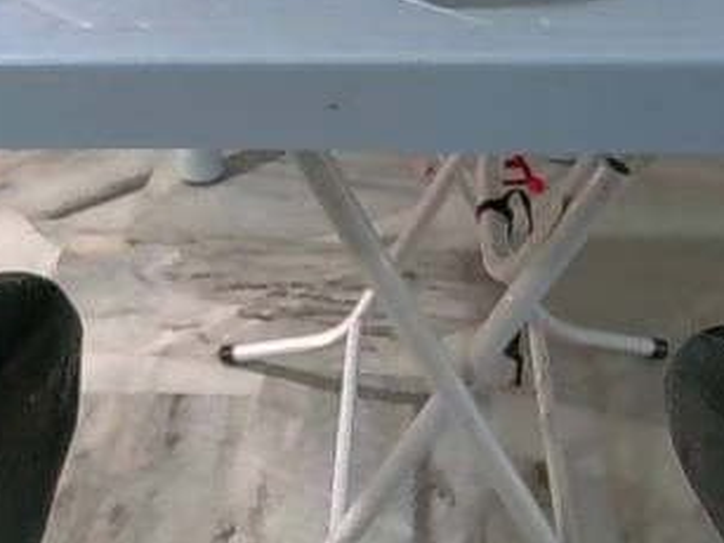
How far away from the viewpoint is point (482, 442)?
0.763 m

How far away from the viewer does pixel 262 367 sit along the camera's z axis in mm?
1324

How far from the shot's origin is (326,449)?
3.926 feet

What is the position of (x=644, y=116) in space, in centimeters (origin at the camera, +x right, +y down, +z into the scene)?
(10.6, -5.8, 36.7)

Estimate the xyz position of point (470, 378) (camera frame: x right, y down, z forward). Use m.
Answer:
(0.084, 0.084, 0.763)

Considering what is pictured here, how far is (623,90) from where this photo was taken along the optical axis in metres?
0.362

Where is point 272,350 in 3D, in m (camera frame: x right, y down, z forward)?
(-0.125, 0.107, 1.311)

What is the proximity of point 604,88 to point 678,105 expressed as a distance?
0.028 meters

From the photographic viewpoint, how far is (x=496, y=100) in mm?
366

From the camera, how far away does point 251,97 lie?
0.374 meters

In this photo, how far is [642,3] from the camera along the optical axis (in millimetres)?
407

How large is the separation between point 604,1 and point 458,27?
69 millimetres

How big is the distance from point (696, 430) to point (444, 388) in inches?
25.21

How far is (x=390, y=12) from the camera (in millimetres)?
403

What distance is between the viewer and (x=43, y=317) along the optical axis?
9.1 centimetres

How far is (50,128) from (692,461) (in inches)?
13.33

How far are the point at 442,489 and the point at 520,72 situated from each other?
0.847 metres

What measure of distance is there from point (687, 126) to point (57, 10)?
268 mm
